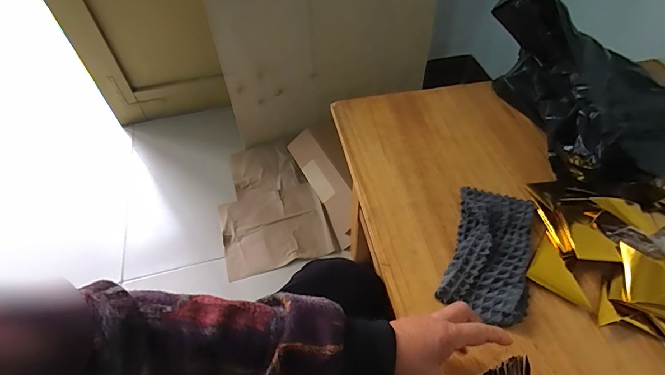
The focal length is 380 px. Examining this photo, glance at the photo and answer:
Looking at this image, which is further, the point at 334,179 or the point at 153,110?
the point at 153,110

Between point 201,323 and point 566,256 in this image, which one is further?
point 566,256

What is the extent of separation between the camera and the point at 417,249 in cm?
48.2

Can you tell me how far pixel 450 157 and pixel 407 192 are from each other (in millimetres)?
104

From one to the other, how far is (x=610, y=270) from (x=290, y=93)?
0.911 metres

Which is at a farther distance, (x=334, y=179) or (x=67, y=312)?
(x=334, y=179)

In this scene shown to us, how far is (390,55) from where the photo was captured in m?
1.137

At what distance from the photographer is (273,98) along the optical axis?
1120 millimetres

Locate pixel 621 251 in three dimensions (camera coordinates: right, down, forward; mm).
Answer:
(346, 77, 436)

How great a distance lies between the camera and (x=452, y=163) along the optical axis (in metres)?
0.571

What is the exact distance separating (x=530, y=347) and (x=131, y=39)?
3.424ft

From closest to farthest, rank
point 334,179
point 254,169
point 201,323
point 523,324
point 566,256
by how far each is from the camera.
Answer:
point 201,323
point 523,324
point 566,256
point 334,179
point 254,169

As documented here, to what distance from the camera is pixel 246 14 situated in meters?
0.989

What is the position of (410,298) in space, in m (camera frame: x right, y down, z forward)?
(0.092, 0.131, 0.441)

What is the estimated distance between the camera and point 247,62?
1.058 metres

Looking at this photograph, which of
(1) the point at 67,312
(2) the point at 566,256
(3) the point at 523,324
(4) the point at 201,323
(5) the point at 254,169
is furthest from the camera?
(5) the point at 254,169

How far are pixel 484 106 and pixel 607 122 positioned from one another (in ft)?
0.656

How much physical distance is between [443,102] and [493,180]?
18.3cm

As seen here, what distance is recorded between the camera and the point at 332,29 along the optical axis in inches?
42.09

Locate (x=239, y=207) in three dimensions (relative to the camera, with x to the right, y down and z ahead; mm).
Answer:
(-256, 55, 1066)

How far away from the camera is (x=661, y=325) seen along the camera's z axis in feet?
1.305

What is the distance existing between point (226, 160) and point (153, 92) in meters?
0.303

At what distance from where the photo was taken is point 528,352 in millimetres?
398
